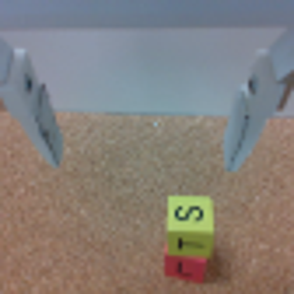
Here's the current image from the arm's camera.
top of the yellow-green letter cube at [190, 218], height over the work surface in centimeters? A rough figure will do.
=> Approx. 7 cm.
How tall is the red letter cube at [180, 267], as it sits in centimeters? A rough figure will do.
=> Approx. 3 cm.
